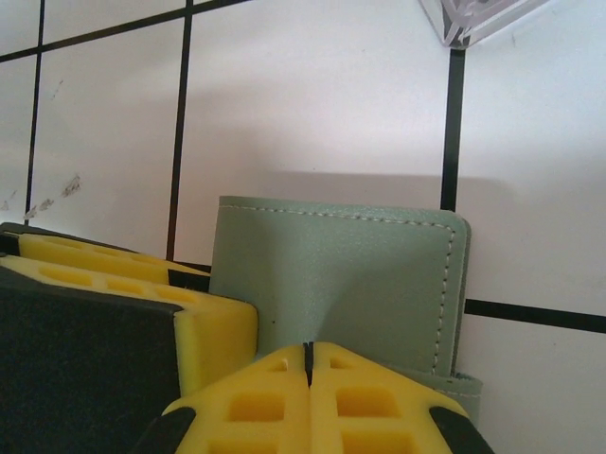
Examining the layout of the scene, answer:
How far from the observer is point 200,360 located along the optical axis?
0.078 m

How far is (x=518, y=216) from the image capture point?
0.094 meters

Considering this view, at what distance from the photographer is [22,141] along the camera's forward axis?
193mm

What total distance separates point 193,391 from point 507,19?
0.118m

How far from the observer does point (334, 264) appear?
97mm

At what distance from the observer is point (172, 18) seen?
0.489 ft

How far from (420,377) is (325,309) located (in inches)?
1.11

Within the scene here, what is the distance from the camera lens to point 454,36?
102 mm

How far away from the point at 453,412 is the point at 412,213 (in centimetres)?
4.4

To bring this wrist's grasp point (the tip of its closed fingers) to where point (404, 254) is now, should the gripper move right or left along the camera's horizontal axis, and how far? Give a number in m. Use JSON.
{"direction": "right", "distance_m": 0.022}

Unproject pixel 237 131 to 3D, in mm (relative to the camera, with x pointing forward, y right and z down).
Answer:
(133, -23, -35)

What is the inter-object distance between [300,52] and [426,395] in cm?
10.8

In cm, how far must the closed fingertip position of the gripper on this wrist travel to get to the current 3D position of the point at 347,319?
1.5

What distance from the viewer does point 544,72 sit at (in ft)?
0.305

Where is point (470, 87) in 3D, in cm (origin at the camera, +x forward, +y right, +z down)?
(10.0, 4.5, -3.9)

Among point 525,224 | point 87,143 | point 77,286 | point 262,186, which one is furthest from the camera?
point 87,143

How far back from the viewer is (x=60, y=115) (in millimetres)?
180

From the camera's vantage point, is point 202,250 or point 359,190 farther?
point 202,250

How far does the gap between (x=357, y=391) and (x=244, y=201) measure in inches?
2.53

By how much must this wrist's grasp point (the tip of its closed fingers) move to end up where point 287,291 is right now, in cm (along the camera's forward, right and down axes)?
(1.2, -0.6, -1.7)

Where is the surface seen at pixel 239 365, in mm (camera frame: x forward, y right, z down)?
(97, -16, 35)

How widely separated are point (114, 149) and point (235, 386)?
5.17 inches

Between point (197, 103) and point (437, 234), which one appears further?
point (197, 103)

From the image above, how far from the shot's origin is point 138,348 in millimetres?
71

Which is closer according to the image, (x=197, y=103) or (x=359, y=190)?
(x=359, y=190)

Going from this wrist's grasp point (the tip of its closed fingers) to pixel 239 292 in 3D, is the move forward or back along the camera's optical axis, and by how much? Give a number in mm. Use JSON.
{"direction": "forward", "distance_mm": 20}

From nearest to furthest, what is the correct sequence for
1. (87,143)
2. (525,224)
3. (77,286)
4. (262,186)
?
(77,286) → (525,224) → (262,186) → (87,143)
